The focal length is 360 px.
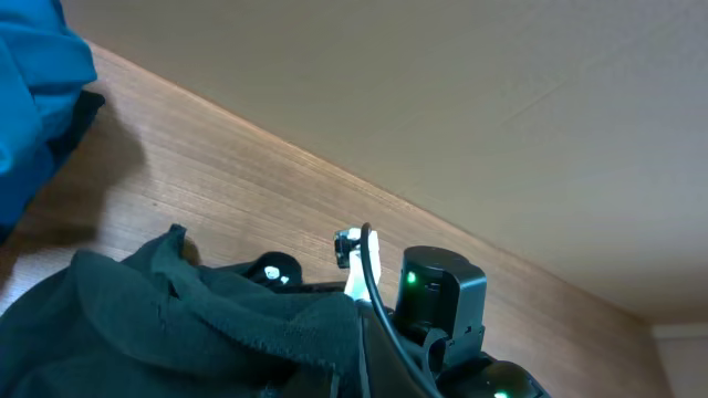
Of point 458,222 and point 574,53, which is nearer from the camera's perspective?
point 574,53

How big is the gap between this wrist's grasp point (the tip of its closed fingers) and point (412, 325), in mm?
221

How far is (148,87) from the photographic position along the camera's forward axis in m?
0.485

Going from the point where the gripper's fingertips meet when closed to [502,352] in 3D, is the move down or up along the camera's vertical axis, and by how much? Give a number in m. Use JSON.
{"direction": "down", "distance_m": 0.217}

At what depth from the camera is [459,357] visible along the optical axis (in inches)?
11.55

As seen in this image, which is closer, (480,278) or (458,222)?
(480,278)

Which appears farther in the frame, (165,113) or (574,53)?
(165,113)

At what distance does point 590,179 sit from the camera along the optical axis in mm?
508

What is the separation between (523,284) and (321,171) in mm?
452

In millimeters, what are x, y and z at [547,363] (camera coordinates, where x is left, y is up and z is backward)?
(-338, -288, -626)

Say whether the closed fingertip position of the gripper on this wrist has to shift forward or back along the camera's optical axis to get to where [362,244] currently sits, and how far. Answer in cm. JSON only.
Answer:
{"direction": "forward", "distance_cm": 25.5}

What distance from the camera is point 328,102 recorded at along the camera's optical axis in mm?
484

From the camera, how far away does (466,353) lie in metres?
0.298

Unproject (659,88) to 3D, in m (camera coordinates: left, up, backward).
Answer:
(-0.326, 0.118, -0.380)

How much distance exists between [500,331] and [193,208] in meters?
0.520

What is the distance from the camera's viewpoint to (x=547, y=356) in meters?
0.633

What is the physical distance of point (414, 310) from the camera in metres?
0.298

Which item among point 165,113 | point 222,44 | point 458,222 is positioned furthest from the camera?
point 458,222

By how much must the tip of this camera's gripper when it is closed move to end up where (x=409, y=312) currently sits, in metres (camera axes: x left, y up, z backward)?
(-0.047, -0.061, -0.206)

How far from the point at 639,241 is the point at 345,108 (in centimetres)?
54.6

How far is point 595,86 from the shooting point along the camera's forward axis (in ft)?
1.285

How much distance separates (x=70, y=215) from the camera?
37.2cm

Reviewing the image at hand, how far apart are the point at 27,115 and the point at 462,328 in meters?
0.384

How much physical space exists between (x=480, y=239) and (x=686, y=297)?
45.2cm

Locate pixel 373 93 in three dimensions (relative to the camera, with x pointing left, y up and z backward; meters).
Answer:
(-0.024, 0.136, -0.460)

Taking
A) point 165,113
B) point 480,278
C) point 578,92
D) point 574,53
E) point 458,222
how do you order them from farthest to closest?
point 458,222
point 165,113
point 578,92
point 574,53
point 480,278

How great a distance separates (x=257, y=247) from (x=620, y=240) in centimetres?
60.1
